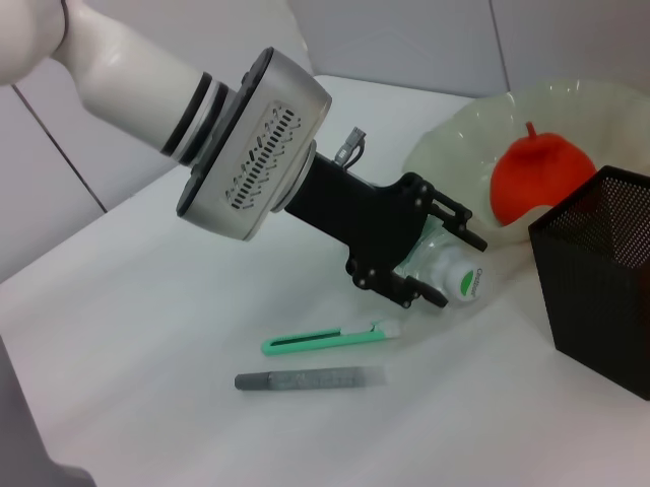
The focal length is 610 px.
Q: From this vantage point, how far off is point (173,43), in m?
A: Approximately 0.893m.
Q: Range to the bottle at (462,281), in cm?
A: Approximately 45.7cm.
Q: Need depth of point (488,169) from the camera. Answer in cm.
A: Approximately 61.0cm.
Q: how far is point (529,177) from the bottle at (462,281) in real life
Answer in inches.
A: Approximately 4.6in.
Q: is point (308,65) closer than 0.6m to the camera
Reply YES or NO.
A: NO.
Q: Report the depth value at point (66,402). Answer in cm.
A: Approximately 59.0cm.
